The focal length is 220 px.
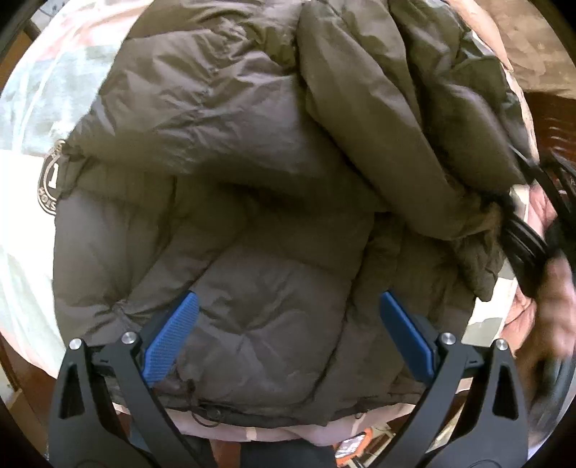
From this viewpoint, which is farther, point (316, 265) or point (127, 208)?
point (316, 265)

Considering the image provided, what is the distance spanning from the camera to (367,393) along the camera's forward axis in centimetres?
16.4

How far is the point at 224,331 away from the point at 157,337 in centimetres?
6.7

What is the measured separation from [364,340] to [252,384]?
98 millimetres

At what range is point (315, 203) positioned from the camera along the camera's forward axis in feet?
0.490

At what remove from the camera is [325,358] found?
0.152 metres

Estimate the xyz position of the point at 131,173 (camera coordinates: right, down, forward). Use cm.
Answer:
(-9.8, -3.6, 11.0)

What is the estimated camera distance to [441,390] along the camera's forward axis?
40 mm

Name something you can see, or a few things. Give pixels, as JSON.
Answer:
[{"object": "padded jacket", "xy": [251, 179]}]

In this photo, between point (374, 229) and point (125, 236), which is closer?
point (125, 236)

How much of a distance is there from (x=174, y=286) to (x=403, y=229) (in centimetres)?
18.0

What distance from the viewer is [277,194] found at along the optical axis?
0.477 ft

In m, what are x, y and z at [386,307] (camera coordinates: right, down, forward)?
(0.049, 0.038, 0.098)

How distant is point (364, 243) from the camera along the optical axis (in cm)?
16.7

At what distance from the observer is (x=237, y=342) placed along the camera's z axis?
0.430 ft

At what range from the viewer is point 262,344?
136 millimetres

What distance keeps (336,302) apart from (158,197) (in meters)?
0.142
